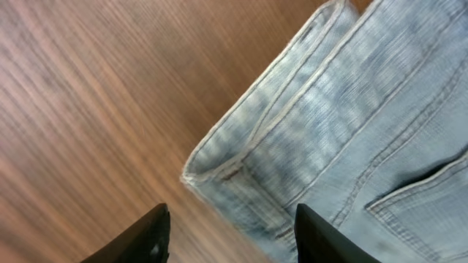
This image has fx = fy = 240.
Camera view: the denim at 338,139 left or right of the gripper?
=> Right
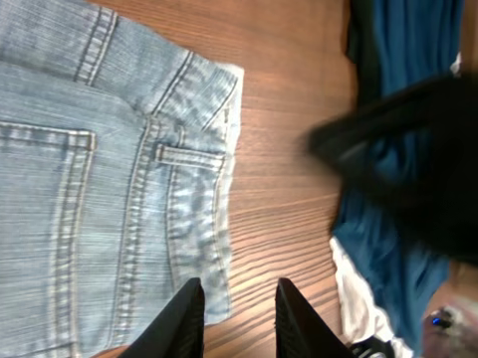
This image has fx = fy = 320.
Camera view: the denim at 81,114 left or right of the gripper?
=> Left
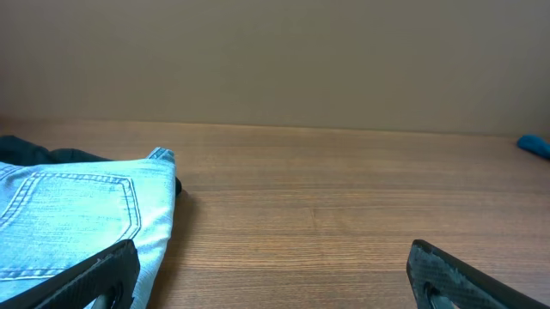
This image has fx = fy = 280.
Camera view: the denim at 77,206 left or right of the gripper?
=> Left
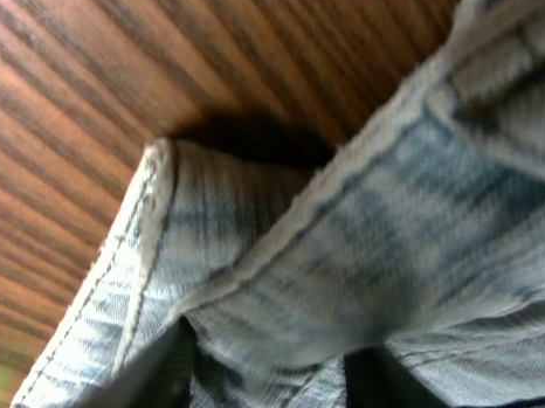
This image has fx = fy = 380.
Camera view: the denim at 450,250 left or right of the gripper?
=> Right
